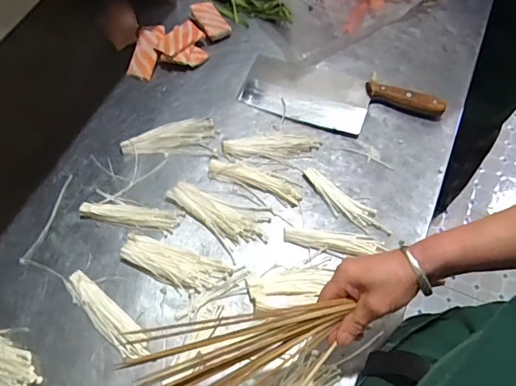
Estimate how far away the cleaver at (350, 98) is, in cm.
74.8
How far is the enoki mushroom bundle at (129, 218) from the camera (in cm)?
64.7
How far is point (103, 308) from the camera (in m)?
0.580
